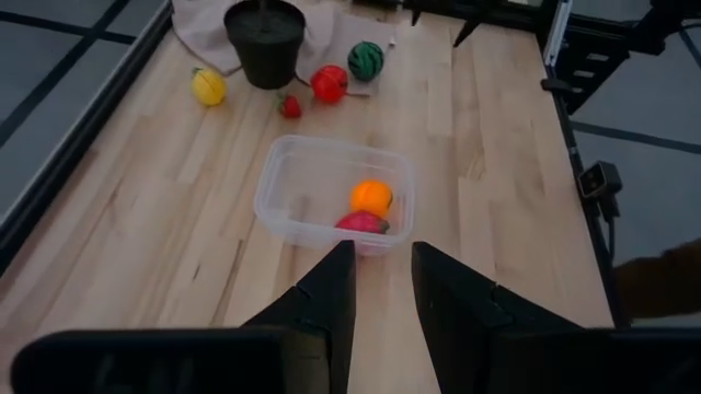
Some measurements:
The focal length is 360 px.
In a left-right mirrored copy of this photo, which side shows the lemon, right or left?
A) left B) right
B
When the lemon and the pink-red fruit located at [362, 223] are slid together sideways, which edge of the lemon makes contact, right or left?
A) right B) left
A
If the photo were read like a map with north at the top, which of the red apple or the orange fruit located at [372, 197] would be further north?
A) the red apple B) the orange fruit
A
